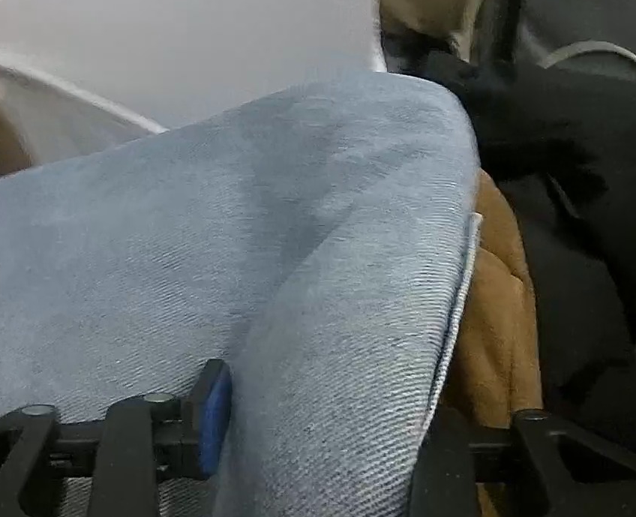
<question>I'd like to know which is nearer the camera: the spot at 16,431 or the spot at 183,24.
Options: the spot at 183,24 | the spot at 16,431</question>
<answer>the spot at 16,431</answer>
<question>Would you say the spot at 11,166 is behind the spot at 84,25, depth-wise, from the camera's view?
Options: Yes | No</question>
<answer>Yes</answer>
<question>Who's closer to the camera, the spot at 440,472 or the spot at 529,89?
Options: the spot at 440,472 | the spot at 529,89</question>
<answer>the spot at 440,472</answer>
